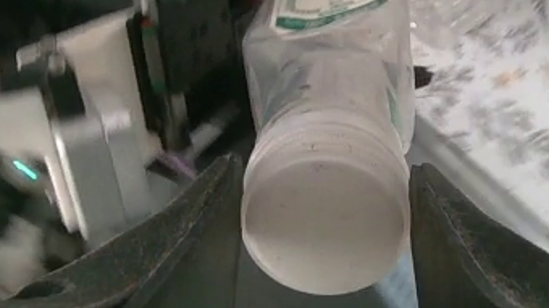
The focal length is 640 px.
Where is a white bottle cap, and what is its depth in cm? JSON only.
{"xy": [326, 212], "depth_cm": 13.9}
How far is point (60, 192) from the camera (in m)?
0.200
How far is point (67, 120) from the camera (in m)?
0.194
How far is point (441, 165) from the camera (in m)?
0.488
